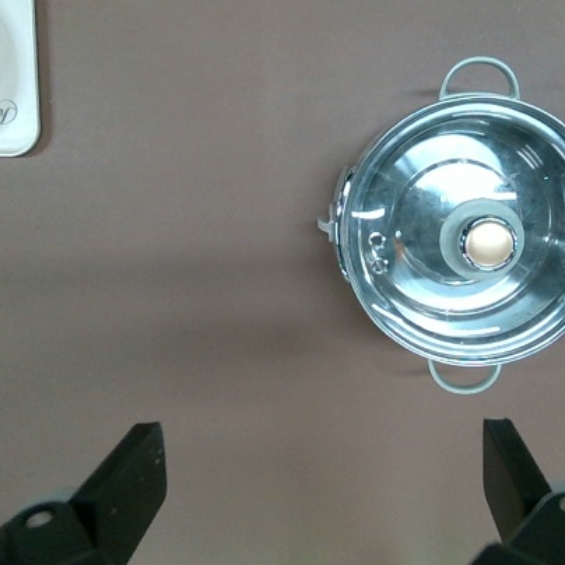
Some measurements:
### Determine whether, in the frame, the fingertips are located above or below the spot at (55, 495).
Above.

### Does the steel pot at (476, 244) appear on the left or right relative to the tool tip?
right

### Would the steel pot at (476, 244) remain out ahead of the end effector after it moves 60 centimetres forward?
No.

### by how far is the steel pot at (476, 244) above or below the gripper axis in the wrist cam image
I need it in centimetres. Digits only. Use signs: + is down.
-2

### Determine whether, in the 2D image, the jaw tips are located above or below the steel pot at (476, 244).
Below.

